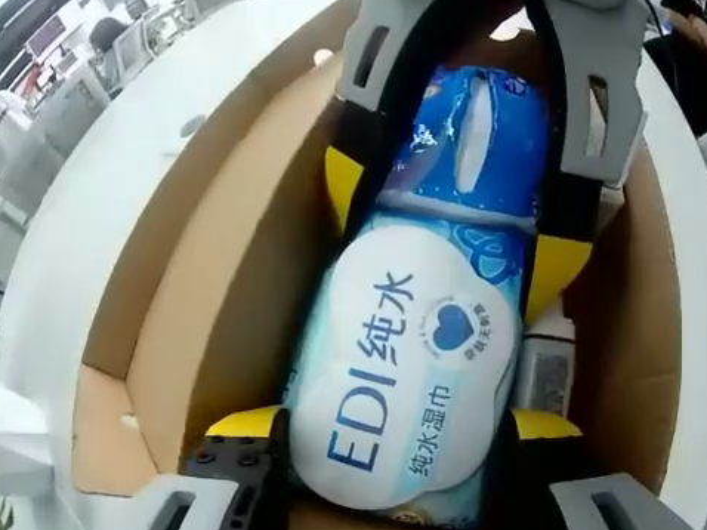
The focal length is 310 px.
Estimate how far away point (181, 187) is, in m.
0.188
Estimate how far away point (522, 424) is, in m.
0.088
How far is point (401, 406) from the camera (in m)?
0.096
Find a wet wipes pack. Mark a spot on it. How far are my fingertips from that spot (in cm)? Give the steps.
Where the fingertips would meet: at (380, 400), depth ~ 12.4 cm
Wet wipes pack: at (401, 378), depth ~ 10.0 cm
Ahead = object depth - fingertip depth = 10.0 - 12.4 = -2.4 cm
Right of the fingertips ~ 0.7 cm
Down from the fingertips ~ -1.8 cm
Distance = sqrt(ahead**2 + right**2 + down**2) = sqrt((-2.4)**2 + 0.7**2 + (-1.8)**2) = 3.1 cm
